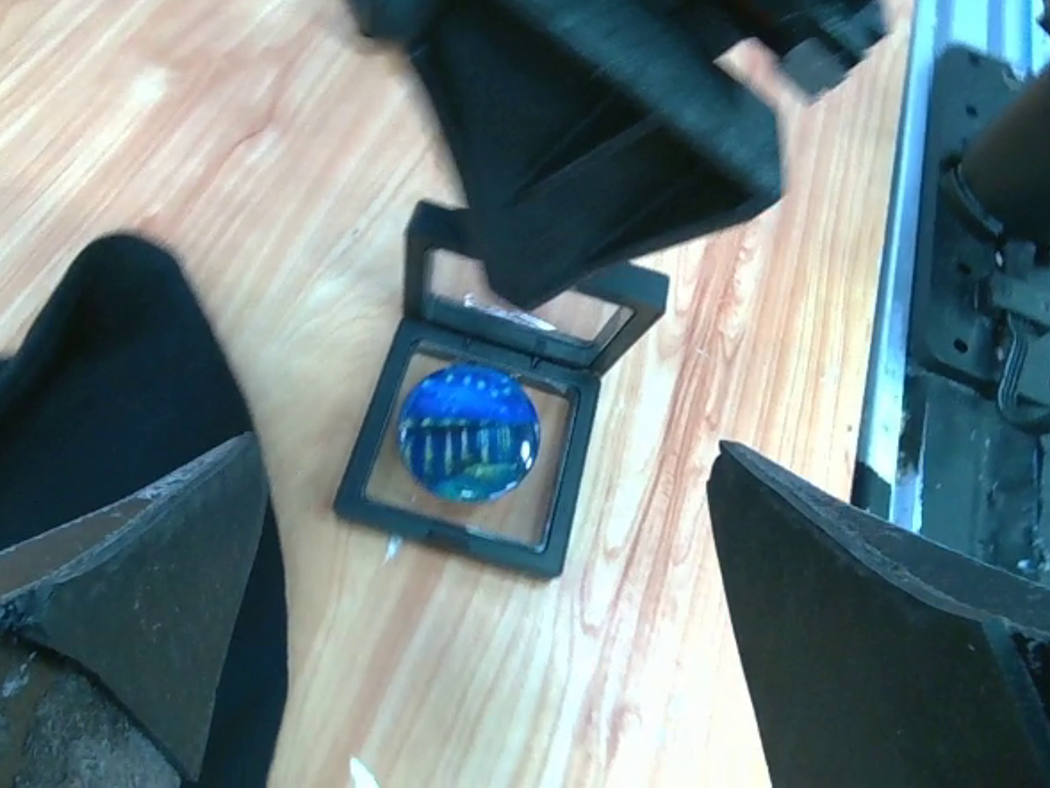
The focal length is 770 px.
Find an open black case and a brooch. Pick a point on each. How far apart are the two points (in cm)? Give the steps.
Open black case: pixel (371, 500), depth: about 22.8 cm
Brooch: pixel (469, 430), depth: about 23.2 cm
Difference in the image plane: about 3.5 cm
Depth difference = 23.2 - 22.8 = 0.4 cm
Total distance = sqrt(difference in the image plane^2 + depth difference^2) = sqrt(3.5^2 + 0.4^2) = 3.5 cm
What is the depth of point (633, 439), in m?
0.260
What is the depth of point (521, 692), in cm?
21.6
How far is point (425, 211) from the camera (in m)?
0.196
